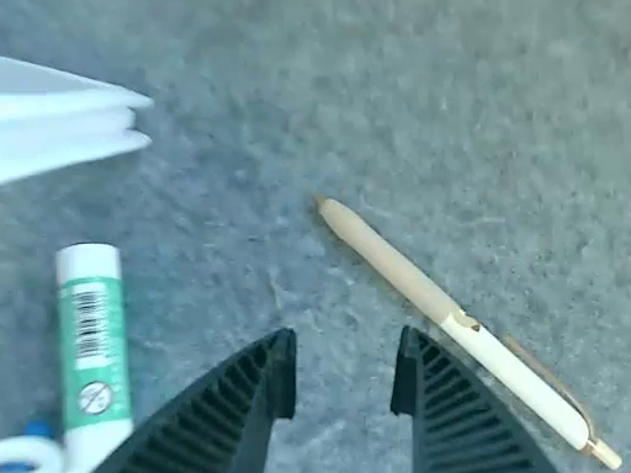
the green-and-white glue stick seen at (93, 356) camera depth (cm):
18.2
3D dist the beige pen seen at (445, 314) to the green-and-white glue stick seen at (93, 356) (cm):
12.3
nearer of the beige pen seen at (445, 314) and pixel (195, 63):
beige pen seen at (445, 314)
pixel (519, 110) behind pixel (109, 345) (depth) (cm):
5.6
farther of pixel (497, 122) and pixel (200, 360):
pixel (497, 122)
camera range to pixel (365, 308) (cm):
20.9
